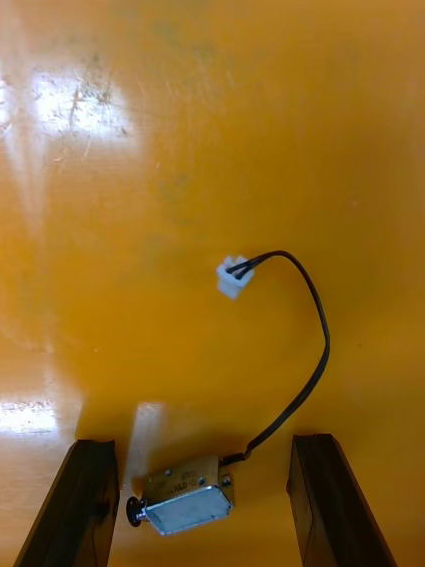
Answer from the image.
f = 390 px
1. How far is the spot at pixel (200, 149) from me, looking through this camera?
(1) 76mm (2) 51mm
(1)
2. the depth at the white plug at (232, 277)?
(1) 86mm (2) 151mm (3) 266mm (4) 469mm
(1)
3. What's the depth of the spot at pixel (287, 368) in this frame?
(1) 95mm (2) 60mm
(1)
4. What is the distance between the camera and the spot at pixel (111, 97)?
(1) 36mm (2) 72mm (3) 51mm
(2)
5. Please determine how far apart the spot at pixel (136, 233) and the white plug at (232, 277) are. (in millimeters)
22mm
6. Judging from the image, how far is the spot at pixel (396, 225) from the spot at pixel (200, 149)?
(1) 45mm (2) 82mm
(1)
